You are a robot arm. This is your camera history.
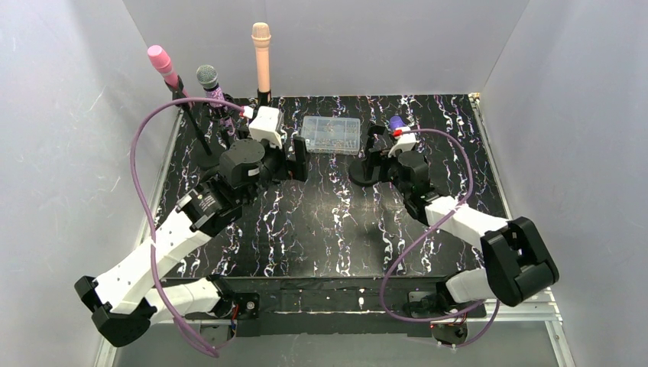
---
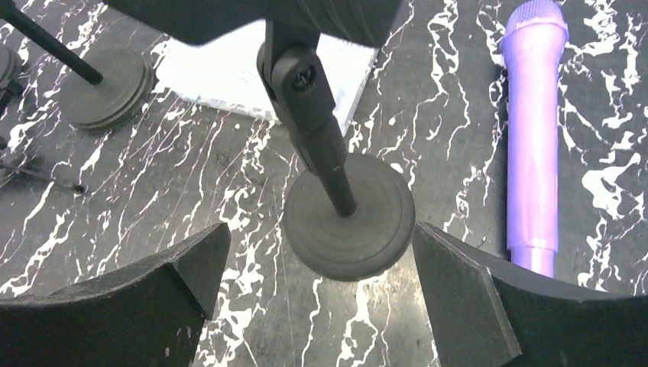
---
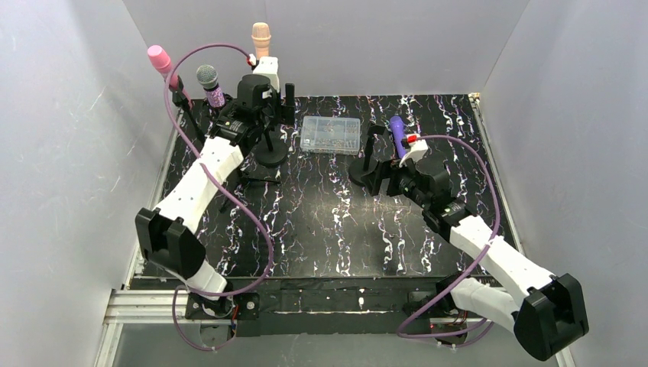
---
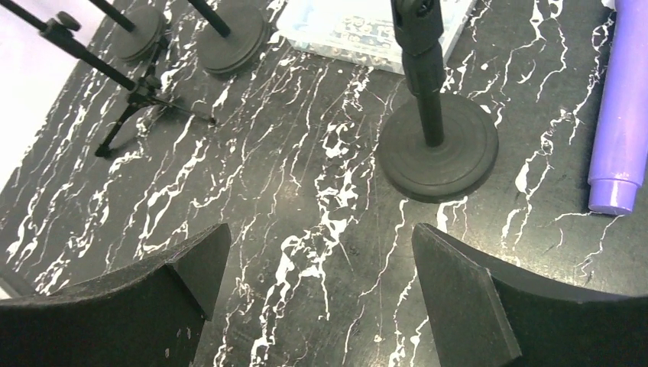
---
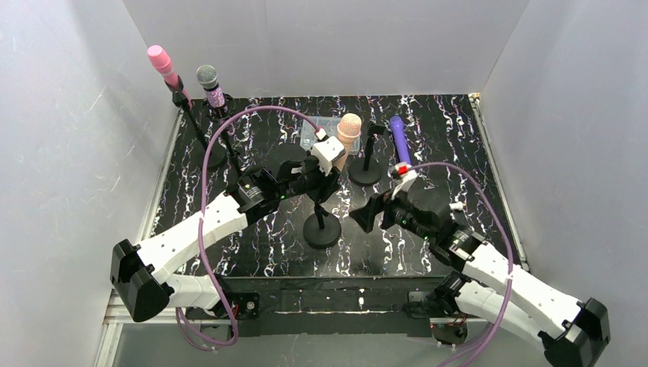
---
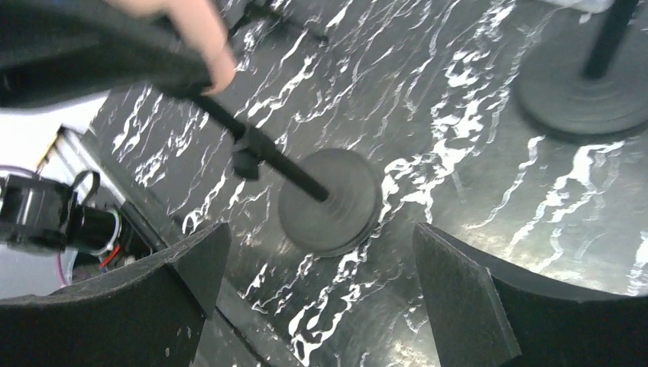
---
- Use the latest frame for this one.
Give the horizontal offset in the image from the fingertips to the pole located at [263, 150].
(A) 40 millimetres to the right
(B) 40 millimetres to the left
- B
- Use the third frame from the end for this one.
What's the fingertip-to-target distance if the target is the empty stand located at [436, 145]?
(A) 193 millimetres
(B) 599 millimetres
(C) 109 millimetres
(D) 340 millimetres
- A
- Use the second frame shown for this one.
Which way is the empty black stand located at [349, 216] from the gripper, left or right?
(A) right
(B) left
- A
